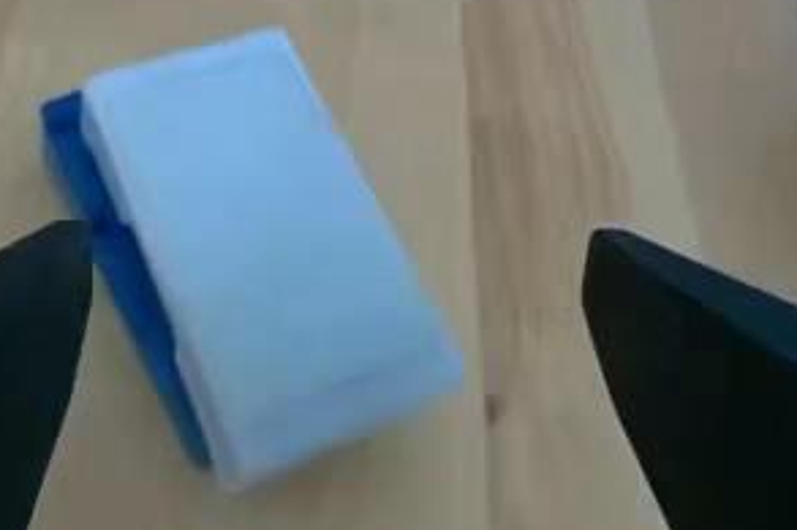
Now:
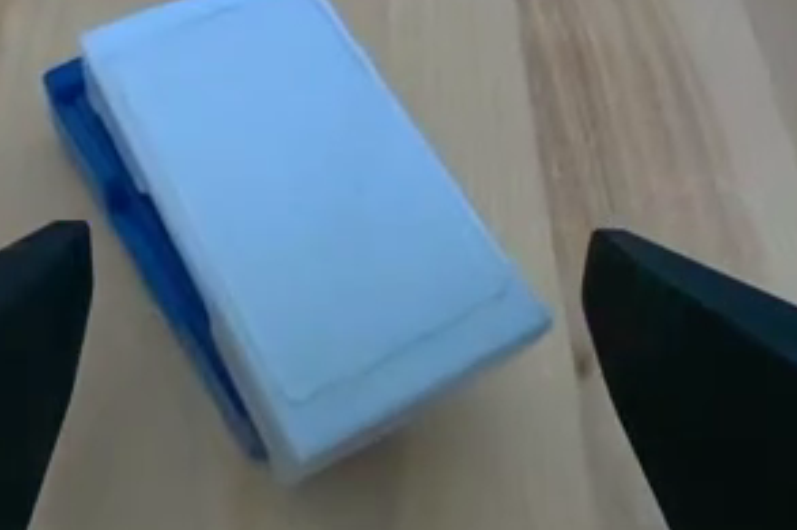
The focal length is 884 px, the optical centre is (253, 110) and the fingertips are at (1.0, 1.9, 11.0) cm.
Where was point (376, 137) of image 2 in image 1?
[334, 198]
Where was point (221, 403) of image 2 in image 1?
[177, 417]
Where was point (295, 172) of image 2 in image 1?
[261, 221]
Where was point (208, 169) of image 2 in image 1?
[187, 211]
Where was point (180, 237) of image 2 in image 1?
[156, 268]
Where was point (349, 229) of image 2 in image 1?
[304, 276]
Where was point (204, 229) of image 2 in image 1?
[177, 263]
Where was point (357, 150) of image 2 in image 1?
[317, 208]
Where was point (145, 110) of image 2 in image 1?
[135, 151]
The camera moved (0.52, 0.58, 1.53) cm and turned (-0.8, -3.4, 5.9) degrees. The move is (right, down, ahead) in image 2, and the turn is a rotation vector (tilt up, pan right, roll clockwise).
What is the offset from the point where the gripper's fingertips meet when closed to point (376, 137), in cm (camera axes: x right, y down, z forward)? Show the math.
In image 1: (334, 198)
Lens distortion: small
Without the rotation = (334, 198) rotated by (0.8, 3.4, -5.9) degrees = (395, 175)
Disparity in y = 175 − 137 = 38 px
Pixels from centre = 175 − 110 = 65 px
Depth = (focal length × move down − pixels from centre × move ahead) / disparity = (884 × 0.58 − 65 × 1.53) / 38 = (512.72 − 99.45) / 38 = 413.27 / 38 = 10.9 cm
Right of the camera = (x − centre x) × depth / focal length = (376 − 253) × 10.9 / 884 = 1.5 cm
Down from the camera = (y − centre y) × depth / focal length = (137 − 110) × 10.9 / 884 = 0.3 cm
Offset = (right, down, depth) − fingertips = (1.5, 0.3, 10.9) − (1.0, 1.9, 11.0) = (0.5, -1.6, -0.1) cm
Between the fingers? maybe
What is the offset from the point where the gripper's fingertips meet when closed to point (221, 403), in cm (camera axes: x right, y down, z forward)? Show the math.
In image 1: (177, 417)
Lens distortion: small
Without the rotation = (177, 417) rotated by (0.8, 3.4, -5.9) degrees = (261, 406)
Disparity in x = 261 − 221 = 40 px
Pixels from centre = 261 − 253 = 8 px
Depth = (focal length × move right − pixels from centre × move ahead) / disparity = (884 × 0.52 − 8 × 1.53) / 40 = (459.68 − 12.24) / 40 = 447.44 / 40 = 11.2 cm
Right of the camera = (x − centre x) × depth / focal length = (221 − 253) × 11.2 / 884 = -0.4 cm
Down from the camera = (y − centre y) × depth / focal length = (403 − 110) × 11.2 / 884 = 3.7 cm
Offset = (right, down, depth) − fingertips = (-0.4, 3.7, 11.2) − (1.0, 1.9, 11.0) = (-1.4, 1.8, 0.2) cm
Between the fingers? no
